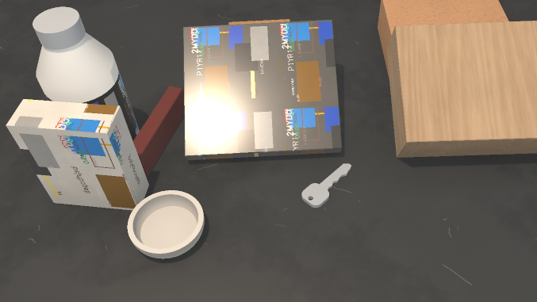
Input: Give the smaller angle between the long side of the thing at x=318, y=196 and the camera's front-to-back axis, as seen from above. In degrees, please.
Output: 49
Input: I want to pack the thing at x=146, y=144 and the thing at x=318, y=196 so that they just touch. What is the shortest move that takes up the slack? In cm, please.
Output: 12.4
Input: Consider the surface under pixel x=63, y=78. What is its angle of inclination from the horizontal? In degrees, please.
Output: 60
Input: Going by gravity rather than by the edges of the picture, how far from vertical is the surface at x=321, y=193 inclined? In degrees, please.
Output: 90
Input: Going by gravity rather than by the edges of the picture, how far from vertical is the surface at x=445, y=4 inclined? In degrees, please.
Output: 90
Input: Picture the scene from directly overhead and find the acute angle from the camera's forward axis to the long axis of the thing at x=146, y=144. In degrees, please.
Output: 21
